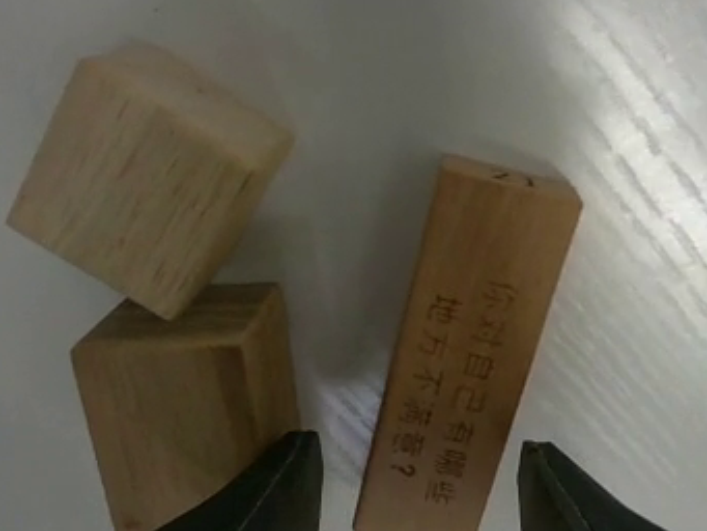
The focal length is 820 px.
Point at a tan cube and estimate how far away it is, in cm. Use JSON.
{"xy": [152, 171], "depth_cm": 12.0}
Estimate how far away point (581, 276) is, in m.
0.15
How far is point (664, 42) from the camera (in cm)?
13.7
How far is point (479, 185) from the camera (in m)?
0.13
